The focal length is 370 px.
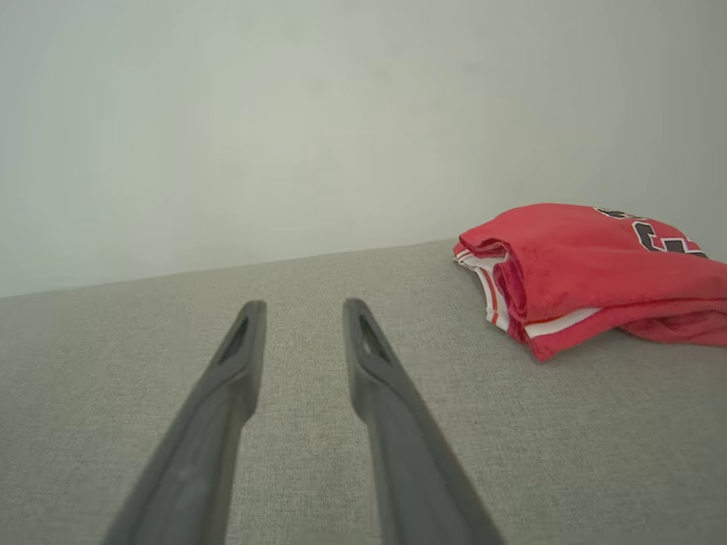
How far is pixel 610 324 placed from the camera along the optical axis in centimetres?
27.2

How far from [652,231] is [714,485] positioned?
0.24 meters

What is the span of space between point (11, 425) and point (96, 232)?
0.49 metres

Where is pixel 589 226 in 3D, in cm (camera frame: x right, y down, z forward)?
(19.6, -4.0, 34.8)

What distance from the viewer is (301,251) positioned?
2.235ft

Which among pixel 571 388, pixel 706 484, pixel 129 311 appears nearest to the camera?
pixel 706 484

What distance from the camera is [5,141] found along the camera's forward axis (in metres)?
0.56

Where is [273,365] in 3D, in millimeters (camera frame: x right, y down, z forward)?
(-72, 74, 289)

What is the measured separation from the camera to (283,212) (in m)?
0.65

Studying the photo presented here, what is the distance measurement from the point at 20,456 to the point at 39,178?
0.58 m

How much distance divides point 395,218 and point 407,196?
4.3cm

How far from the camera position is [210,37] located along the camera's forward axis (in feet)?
1.72

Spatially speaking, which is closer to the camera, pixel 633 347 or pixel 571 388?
pixel 571 388

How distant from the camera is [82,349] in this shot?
32.4 cm

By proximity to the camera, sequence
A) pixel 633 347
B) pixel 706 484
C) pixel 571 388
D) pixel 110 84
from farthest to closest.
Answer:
pixel 110 84 → pixel 633 347 → pixel 571 388 → pixel 706 484

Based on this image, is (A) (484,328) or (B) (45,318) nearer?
(A) (484,328)

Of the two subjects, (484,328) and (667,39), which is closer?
(484,328)

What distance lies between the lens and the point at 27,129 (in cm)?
55.3

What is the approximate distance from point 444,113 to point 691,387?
47.6 cm

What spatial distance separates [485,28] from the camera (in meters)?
0.55

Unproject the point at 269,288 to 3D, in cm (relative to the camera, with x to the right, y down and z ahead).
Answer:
(-10.4, 1.8, 40.8)

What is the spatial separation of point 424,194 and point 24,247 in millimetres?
768

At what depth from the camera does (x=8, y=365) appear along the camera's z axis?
311 millimetres
